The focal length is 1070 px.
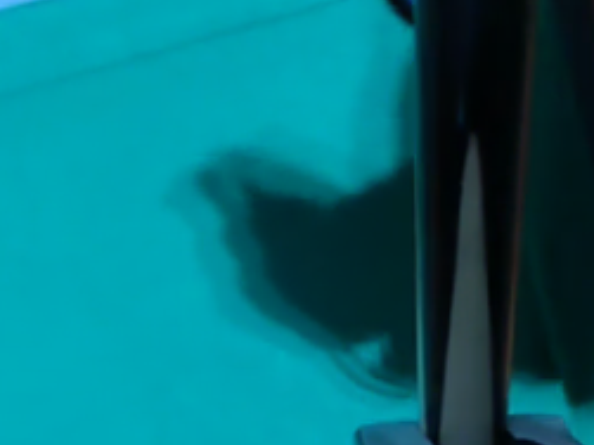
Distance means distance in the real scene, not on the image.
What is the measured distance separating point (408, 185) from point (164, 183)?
0.203ft

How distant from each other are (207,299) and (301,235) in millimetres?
30

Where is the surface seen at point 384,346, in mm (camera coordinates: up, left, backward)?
(-32, -23, -280)

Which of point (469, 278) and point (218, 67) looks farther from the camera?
point (218, 67)

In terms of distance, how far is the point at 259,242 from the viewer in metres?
0.274

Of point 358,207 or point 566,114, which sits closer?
point 566,114

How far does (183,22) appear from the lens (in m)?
0.248

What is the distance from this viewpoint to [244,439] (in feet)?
0.928

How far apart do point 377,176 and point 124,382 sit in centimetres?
8.5

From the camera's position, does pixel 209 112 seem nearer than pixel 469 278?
No

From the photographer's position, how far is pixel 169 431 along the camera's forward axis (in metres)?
0.282

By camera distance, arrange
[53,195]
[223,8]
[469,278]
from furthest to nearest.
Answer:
[53,195] > [223,8] > [469,278]

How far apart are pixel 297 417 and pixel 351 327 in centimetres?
2.8

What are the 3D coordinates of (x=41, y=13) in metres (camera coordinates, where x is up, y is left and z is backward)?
(0.048, 0.059, -0.245)

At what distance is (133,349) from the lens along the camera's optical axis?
278mm

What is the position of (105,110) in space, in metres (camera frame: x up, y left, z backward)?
(0.028, 0.048, -0.266)

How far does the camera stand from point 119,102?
0.266 meters

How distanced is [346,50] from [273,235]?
5.0cm

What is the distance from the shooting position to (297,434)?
0.928ft

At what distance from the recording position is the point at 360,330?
279mm

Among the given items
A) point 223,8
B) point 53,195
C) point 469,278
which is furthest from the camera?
point 53,195

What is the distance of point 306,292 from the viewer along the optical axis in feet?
0.908

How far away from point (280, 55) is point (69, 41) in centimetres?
5.2
